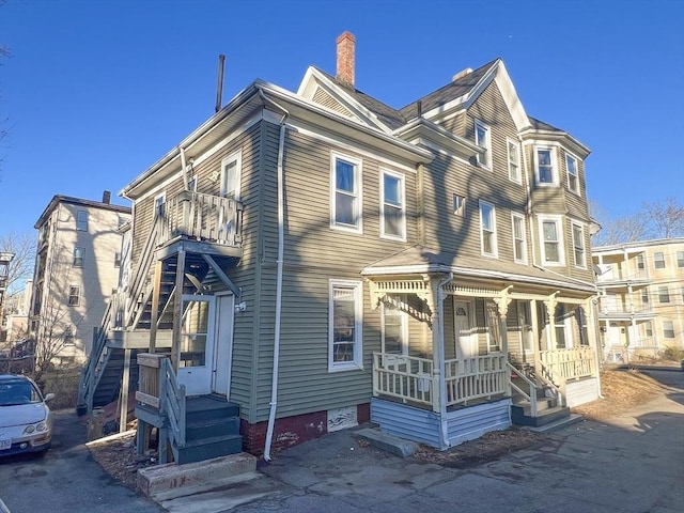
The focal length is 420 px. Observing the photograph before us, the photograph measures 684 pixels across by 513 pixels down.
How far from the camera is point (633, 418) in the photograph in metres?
11.5

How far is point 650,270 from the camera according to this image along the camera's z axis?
3669 cm

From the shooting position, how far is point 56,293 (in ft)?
90.4

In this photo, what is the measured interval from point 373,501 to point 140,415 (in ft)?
16.4

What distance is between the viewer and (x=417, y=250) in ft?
36.0

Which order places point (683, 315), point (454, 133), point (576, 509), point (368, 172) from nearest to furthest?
point (576, 509)
point (368, 172)
point (454, 133)
point (683, 315)

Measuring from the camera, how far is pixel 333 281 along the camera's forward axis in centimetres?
965

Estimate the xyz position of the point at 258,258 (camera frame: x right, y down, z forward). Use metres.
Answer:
(-1.67, 0.03, 8.43)

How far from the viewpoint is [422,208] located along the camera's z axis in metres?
11.9

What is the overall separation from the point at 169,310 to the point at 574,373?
39.1 ft

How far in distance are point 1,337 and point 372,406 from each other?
38.5 meters

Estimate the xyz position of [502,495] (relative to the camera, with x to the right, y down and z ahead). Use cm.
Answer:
(236, 351, 621)

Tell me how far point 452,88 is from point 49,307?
26541mm

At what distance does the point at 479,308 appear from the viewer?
520 inches

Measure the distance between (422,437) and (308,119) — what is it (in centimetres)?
729

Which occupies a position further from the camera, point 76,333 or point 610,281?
point 610,281

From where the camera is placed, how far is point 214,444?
7387mm

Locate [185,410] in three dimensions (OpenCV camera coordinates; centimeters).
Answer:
(-271, 267, 730)

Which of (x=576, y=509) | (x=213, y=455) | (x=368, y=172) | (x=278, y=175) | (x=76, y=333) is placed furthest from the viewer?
(x=76, y=333)

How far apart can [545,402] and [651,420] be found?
9.83 ft

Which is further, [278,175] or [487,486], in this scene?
[278,175]

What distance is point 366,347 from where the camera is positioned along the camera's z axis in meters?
10.0

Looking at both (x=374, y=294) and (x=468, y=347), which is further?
(x=468, y=347)
